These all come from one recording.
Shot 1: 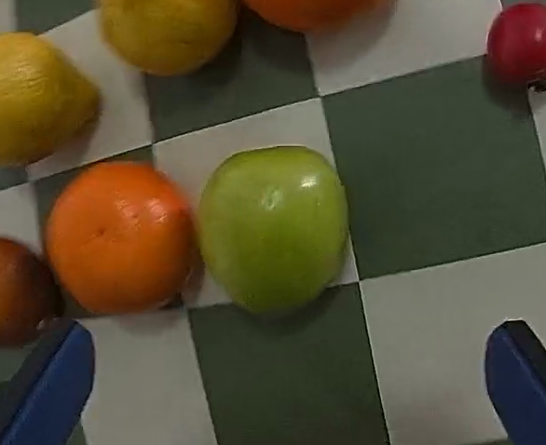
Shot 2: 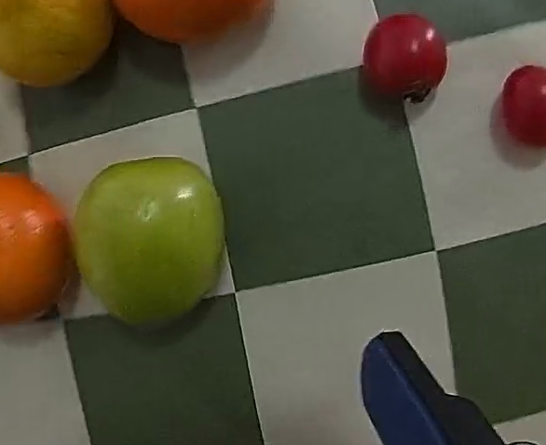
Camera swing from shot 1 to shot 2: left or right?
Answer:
right
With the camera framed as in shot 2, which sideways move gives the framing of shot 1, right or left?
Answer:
left
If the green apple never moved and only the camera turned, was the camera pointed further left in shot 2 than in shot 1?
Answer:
no
